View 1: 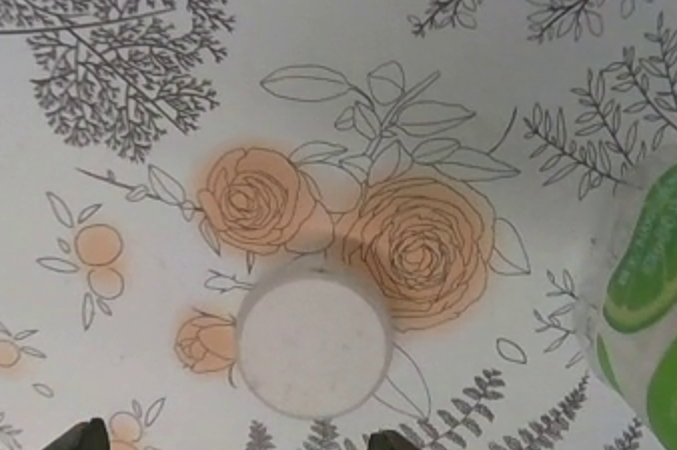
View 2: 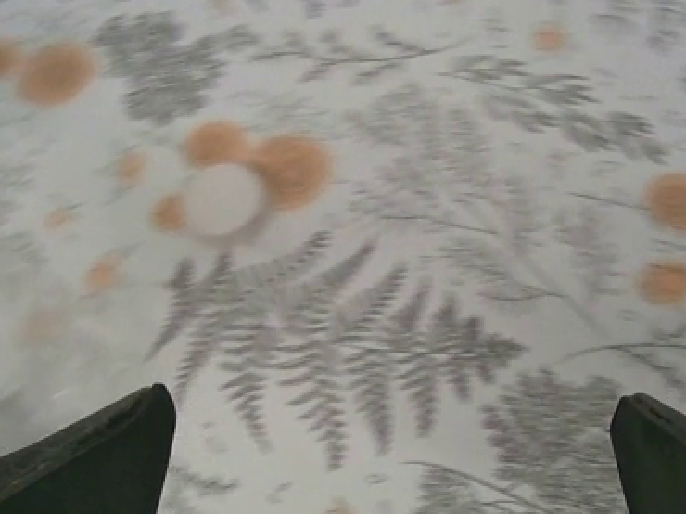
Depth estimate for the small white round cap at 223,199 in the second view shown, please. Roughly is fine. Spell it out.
thirty-three centimetres

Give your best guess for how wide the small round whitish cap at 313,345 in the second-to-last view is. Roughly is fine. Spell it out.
four centimetres

